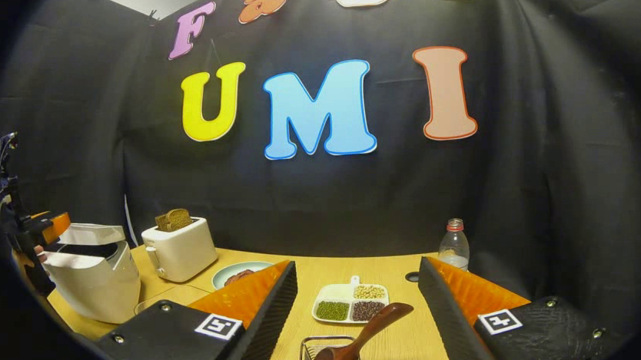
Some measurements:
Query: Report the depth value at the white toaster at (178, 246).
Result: about 22.8 in
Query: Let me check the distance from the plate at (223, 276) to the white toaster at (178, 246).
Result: about 6.1 in
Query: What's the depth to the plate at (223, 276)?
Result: about 24.3 in
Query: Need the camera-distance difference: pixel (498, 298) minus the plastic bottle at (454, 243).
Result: about -12.0 in
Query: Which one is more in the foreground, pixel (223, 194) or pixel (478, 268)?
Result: pixel (478, 268)
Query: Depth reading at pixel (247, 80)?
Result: about 30.0 in
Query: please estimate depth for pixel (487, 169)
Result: about 22.9 in
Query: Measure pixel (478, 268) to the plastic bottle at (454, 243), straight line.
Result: about 15.8 in
